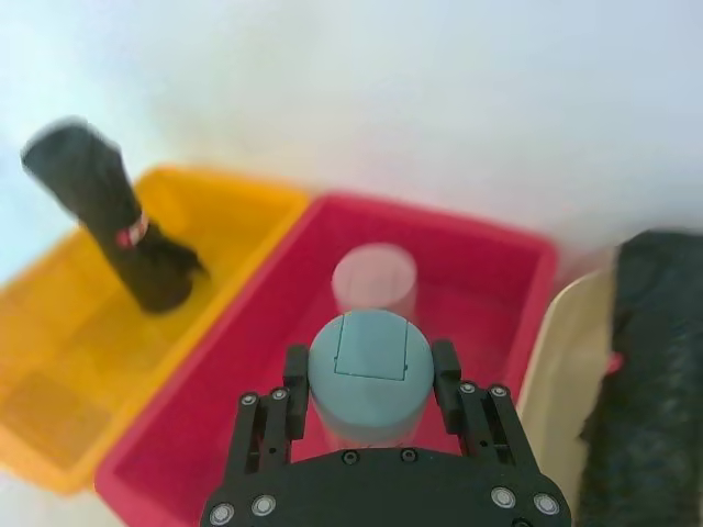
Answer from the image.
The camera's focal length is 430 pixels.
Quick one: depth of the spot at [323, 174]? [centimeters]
Approximately 34.4 centimetres.
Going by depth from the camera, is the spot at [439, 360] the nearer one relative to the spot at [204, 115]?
Yes.
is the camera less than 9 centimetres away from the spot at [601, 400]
No.
